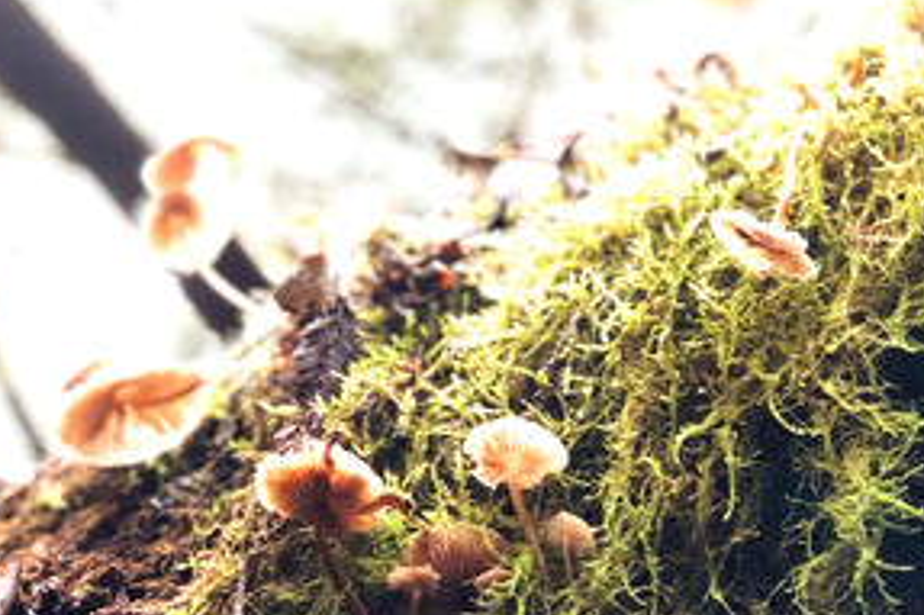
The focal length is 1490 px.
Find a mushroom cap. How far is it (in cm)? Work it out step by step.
Pixel: (130, 413)
Endpoints: (59, 429), (210, 394)
Apparent size = sqrt((210 - 59)^2 + (429 - 394)^2) = 155 px
True size: about 1.8 cm
Depth = focal length * true size / apparent size = 1490 * 1.8 / 155 = 17.3 cm
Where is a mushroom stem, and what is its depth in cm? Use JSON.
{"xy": [358, 610], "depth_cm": 14.7}
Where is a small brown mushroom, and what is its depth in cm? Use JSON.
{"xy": [330, 513], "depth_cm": 15.0}
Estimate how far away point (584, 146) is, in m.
0.20
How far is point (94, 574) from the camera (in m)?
0.17
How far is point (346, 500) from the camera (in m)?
0.15
